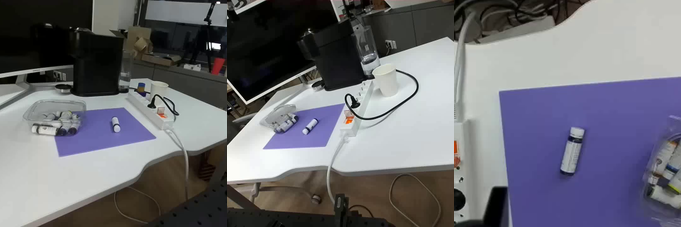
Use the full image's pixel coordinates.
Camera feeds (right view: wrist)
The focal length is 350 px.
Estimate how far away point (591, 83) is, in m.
0.556
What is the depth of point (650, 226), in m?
0.615
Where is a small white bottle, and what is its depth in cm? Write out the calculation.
Location: (571, 151)
Opposite edges: (566, 175), (578, 127)
Size in the image = √((578 − 566)² + (175 − 127)²) = 49 px
True size ≈ 7.9 cm
Depth = focal length × true size / size in the image = 350 × 7.9 / 49 = 56.4 cm
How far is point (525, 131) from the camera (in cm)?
57.8
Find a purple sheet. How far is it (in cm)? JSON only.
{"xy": [537, 131], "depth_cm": 57.7}
